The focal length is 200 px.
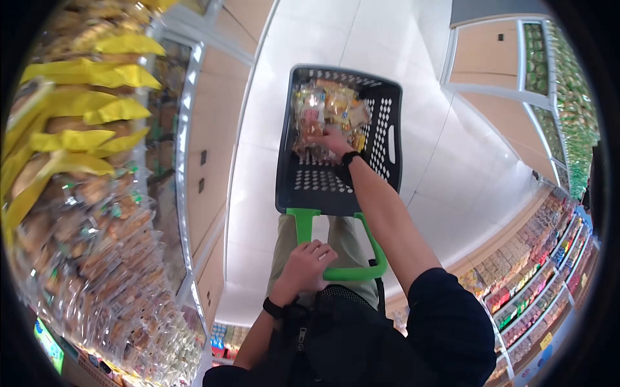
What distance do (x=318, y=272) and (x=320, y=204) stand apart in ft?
1.240

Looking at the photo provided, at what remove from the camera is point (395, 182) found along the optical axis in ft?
1.956

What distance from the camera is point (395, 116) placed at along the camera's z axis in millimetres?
582

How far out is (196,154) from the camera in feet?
1.844

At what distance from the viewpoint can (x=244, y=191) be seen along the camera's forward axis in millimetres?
1273

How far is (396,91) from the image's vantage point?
55.4cm

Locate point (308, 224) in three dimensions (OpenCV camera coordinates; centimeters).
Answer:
(1.5, 9.3, 54.6)

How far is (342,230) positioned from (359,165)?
1.037 feet

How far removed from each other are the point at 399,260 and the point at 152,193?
1.786ft

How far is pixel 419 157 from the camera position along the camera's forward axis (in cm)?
112.5

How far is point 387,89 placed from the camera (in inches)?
24.49

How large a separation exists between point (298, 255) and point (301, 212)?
0.174 m

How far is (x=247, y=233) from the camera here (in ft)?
4.754

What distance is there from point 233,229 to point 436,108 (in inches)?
65.16

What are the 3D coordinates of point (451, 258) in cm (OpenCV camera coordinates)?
(153.8, 69.1, 154.2)

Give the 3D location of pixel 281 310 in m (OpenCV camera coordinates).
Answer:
(-0.046, 0.255, 0.368)

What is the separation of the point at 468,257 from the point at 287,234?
190.5cm

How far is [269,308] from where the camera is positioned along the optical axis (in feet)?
1.236
